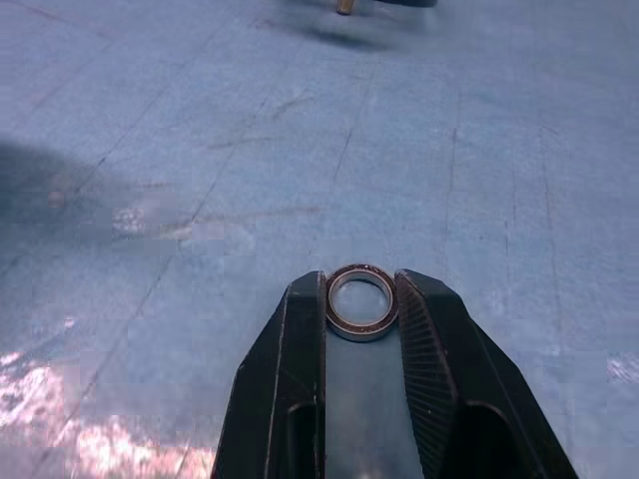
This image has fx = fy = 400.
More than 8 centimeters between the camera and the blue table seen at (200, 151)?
yes
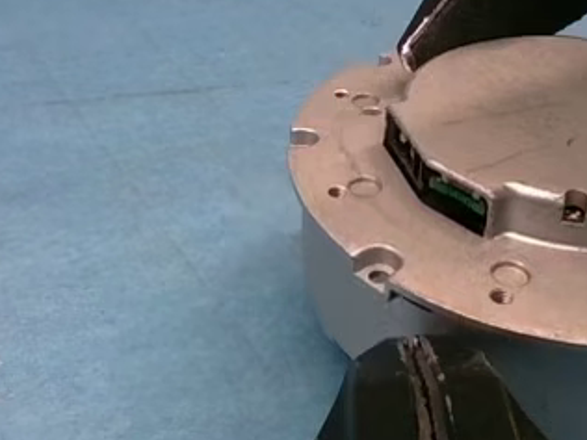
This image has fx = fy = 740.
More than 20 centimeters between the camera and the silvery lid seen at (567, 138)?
no
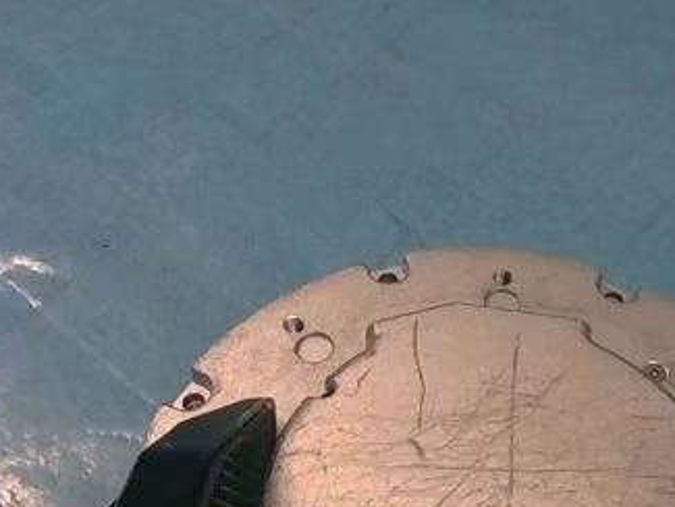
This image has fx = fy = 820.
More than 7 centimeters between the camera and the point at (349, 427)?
yes
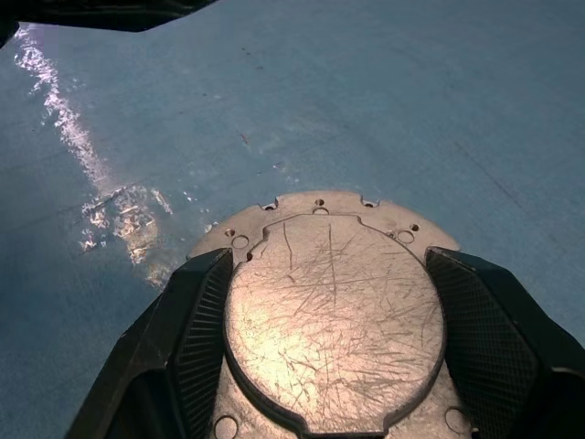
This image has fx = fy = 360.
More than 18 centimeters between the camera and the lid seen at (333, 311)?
no
